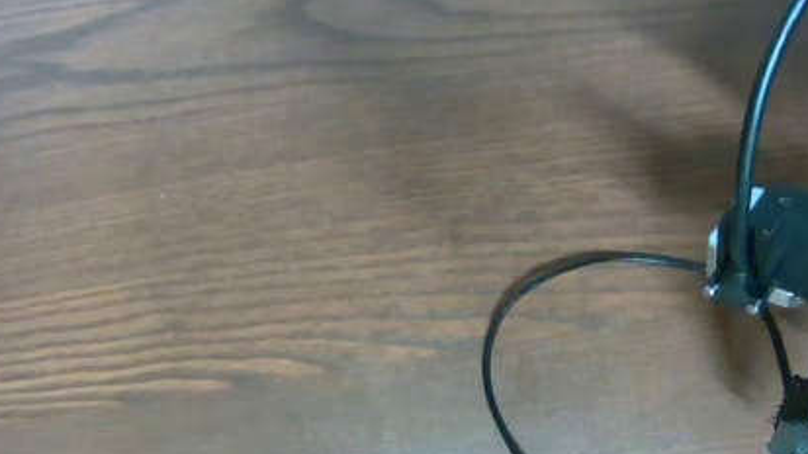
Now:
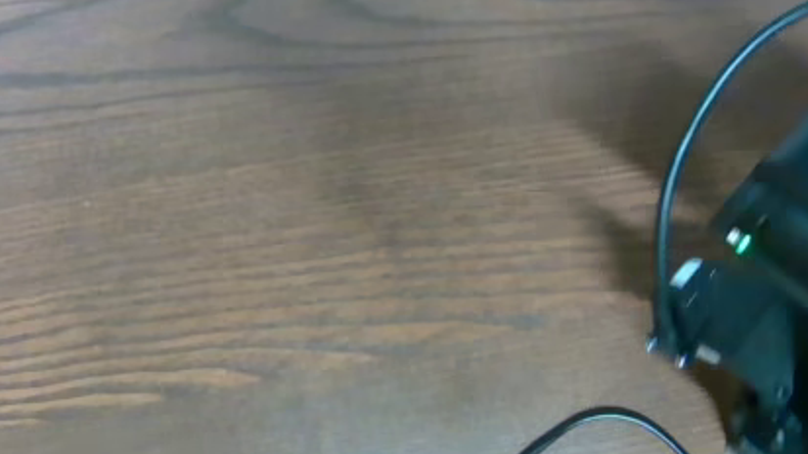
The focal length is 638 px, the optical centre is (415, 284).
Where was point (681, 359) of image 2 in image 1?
moved
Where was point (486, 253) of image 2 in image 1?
[551, 250]
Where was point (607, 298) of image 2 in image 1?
[677, 299]
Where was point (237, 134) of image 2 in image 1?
[306, 128]
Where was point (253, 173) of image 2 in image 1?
[320, 167]
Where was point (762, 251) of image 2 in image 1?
moved
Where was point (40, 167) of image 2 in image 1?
[120, 160]
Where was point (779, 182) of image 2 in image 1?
moved
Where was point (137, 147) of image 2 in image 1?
[211, 141]
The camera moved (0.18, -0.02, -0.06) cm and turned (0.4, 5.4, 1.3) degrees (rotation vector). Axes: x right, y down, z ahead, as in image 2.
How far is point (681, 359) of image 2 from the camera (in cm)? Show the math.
Same point in image 1: it moved, so can't triangulate
Depth ≈ 33.2 cm
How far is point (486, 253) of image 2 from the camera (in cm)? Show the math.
Same point in image 1: (551, 250)
Lens distortion: small
With the camera's turn undone = (551, 250) rotated by (-0.4, -5.4, -1.3) degrees = (488, 253)
Parallax in x = 488 - 486 = 2 px, too small to triangulate
Depth ≈ 40.9 cm
